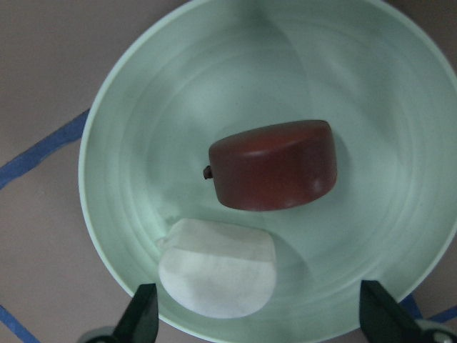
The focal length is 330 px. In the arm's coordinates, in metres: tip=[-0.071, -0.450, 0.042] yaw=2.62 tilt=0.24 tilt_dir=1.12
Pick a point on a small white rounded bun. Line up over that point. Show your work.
Small white rounded bun: at (218, 269)
Spot straight below the gripper: (254, 280)
Error right in the image ≈ -0.018 m
Error up in the image ≈ 0.006 m
Image right, in the arm's axes = (cos(yaw), sin(yaw)) = (cos(2.62), sin(2.62)) = (-0.867, 0.498)
Image up, in the arm's axes = (-sin(yaw), cos(yaw)) = (-0.498, -0.867)
Move = error right × image right + error up × image up = -0.018 × (-0.867, 0.498) + 0.006 × (-0.498, -0.867) = (0.013, -0.014) m
Target = tip + move = (-0.071, -0.450) + (0.013, -0.014) = (-0.058, -0.464) m
Distance to move = √(0.013² + (-0.014)²) = 0.019 m
Lined up before moving (within 0.02 m)? 0.019 < 0.02, so yes
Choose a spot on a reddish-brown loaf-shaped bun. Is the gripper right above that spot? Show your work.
Reddish-brown loaf-shaped bun: at (274, 164)
Spot straight below the gripper: (254, 280)
Error right in the image ≈ 0.008 m
Error up in the image ≈ 0.062 m
Image right, in the arm's axes = (cos(yaw), sin(yaw)) = (cos(2.62), sin(2.62)) = (-0.867, 0.498)
Image up, in the arm's axes = (-sin(yaw), cos(yaw)) = (-0.498, -0.867)
Move = error right × image right + error up × image up = 0.008 × (-0.867, 0.498) + 0.062 × (-0.498, -0.867) = (-0.038, -0.050) m
Target = tip + move = (-0.071, -0.450) + (-0.038, -0.050) = (-0.109, -0.500) m
Distance to move = √((-0.038)² + (-0.050)²) = 0.063 m
Lined up (within 0.02 m)? 0.063 ≥ 0.02, so no
